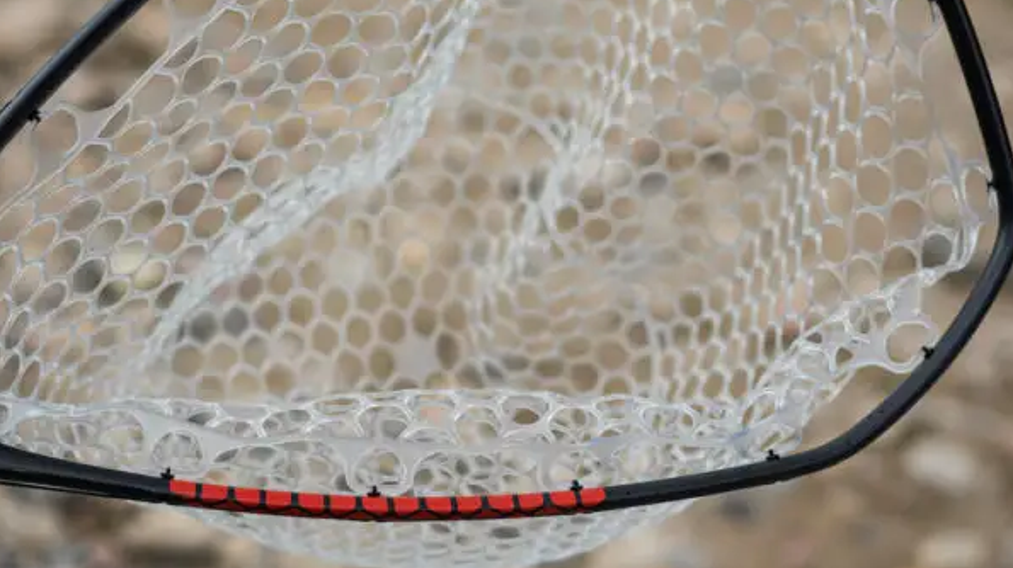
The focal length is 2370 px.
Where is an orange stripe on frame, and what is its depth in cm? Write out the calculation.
Pixel: (387, 504)
Edge pixels: (171, 497), (600, 504)
Size in pixels = sqrt((600 - 171)^2 + (504 - 497)^2) = 429 px
Physical size: about 15.1 cm
Depth = focal length * physical size / size in pixels = 2370 * 15.1 / 429 = 83.4 cm
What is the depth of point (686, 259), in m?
1.149
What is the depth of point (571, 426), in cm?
88.0
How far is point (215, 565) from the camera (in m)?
1.238
